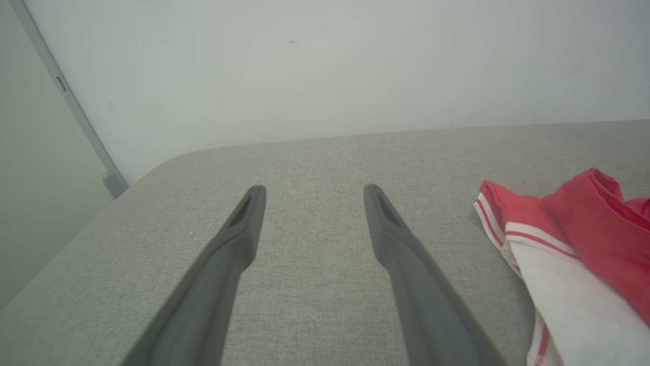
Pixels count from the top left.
As far as I can tell, the spot at (430, 175) is 317 millimeters from the camera.
Depth comparison of the spot at (414, 14) and the spot at (304, 159): the farther is the spot at (414, 14).
The spot at (430, 175) lies at a distance from the spot at (513, 60) of about 434 millimeters.
The estimated distance from the spot at (117, 32) to the spot at (304, 159) is 560 millimeters.
The straight-line distance between the spot at (414, 14) and the spot at (94, 40) is 731 millimeters.
The camera sees the spot at (117, 32) at a depth of 544 millimeters.
